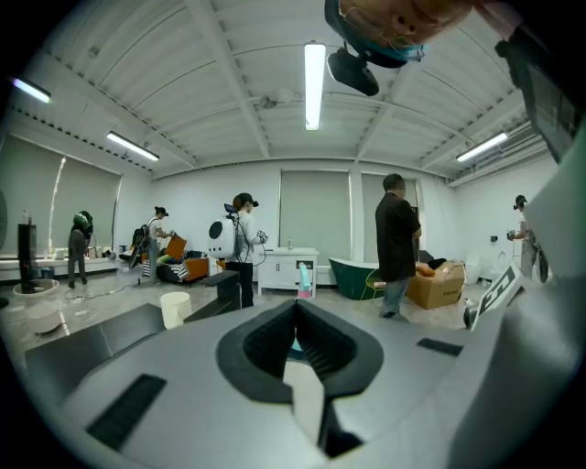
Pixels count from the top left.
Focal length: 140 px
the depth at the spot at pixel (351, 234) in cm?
about 275 cm
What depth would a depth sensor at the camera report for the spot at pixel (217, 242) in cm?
about 115 cm
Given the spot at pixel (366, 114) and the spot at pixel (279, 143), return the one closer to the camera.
the spot at pixel (366, 114)
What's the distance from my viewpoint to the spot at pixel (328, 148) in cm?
about 247 cm
